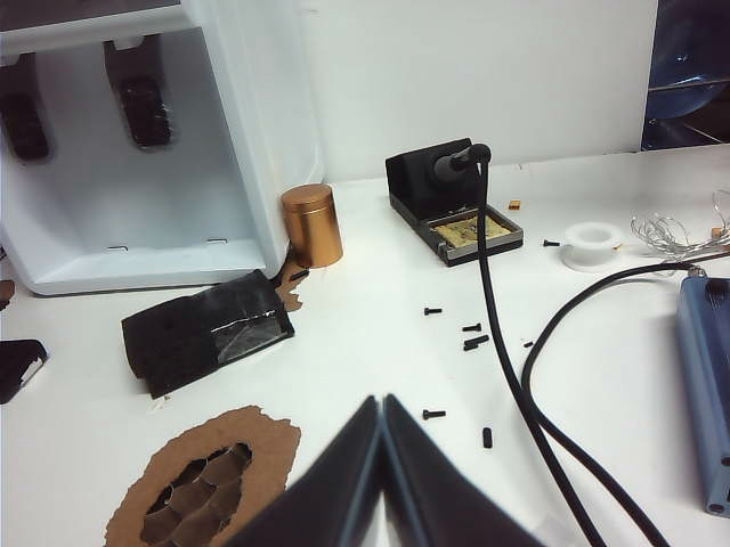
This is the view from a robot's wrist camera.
If you measured from the camera, would the surface at (353, 24) or the surface at (178, 143) be closer?
the surface at (178, 143)

Quick one: depth of the surface at (83, 305)?
around 46.7 cm

Let me know the depth of the surface at (73, 55).
around 39.5 cm

What is the distance between the camera and the surface at (199, 284)?
around 46.8 cm

Compute the depth of the surface at (625, 173) in camera coordinates.
around 56.2 cm

Distance of the surface at (83, 305) relative to the surface at (178, 143)?
around 17.3 cm

